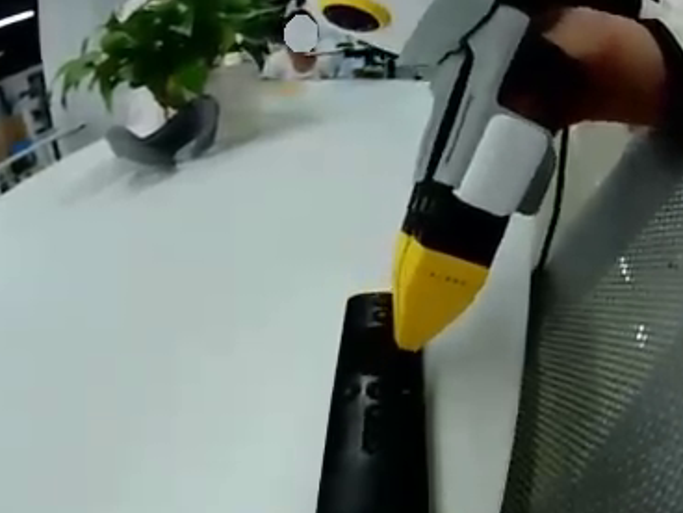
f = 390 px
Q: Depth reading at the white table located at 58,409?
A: 16.4 centimeters
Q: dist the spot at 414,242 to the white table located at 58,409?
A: 20.4 centimeters
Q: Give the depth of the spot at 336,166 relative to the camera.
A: 43.4 centimeters
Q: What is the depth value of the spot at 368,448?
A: 12.6 centimeters
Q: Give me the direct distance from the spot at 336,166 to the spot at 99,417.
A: 34.7 centimeters
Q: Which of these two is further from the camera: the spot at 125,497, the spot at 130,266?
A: the spot at 130,266
